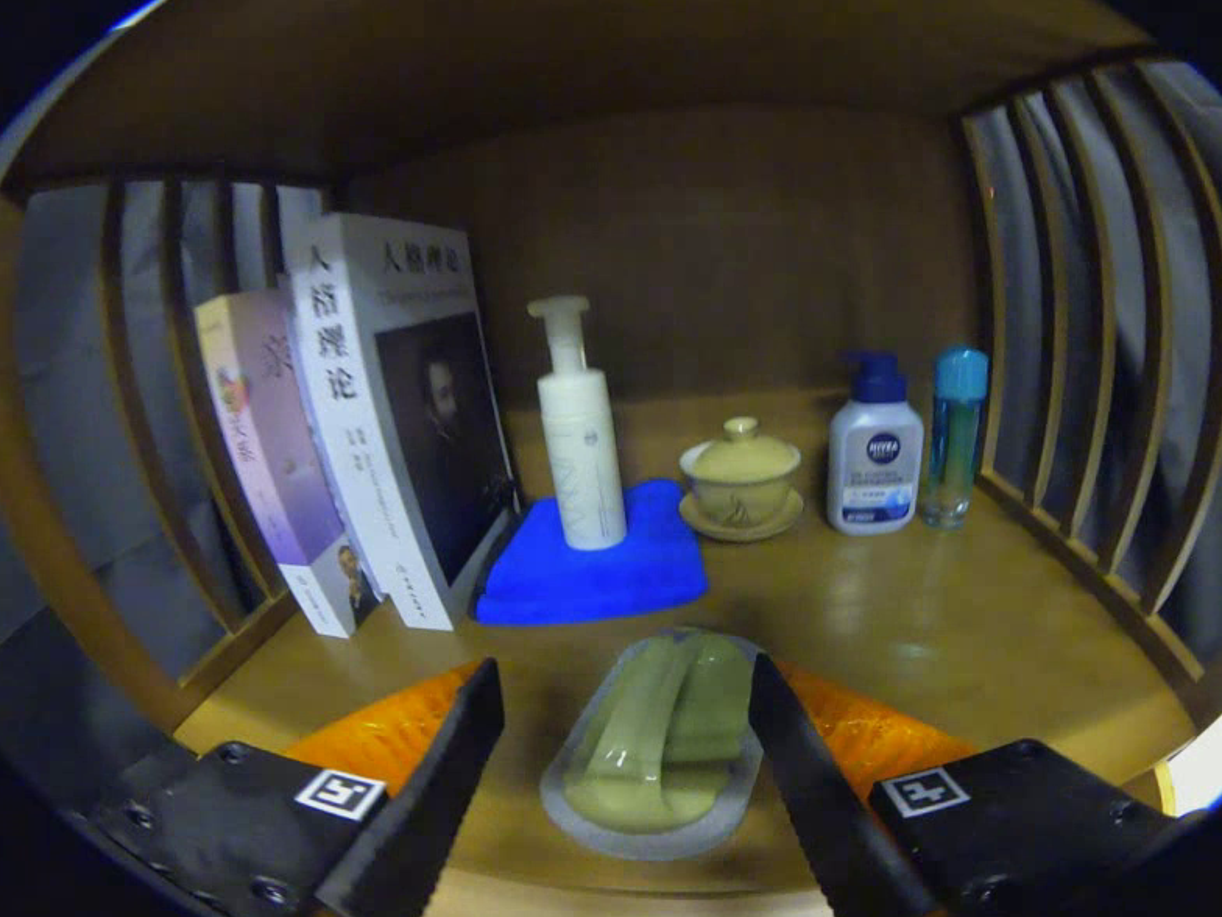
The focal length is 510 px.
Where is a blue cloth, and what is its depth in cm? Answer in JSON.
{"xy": [550, 584], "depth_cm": 29.0}
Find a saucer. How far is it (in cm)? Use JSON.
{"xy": [780, 521], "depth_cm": 33.8}
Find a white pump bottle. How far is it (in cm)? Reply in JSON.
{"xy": [579, 428], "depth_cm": 30.8}
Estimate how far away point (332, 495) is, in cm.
27.5
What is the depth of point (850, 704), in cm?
10.7
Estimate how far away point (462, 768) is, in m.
0.095
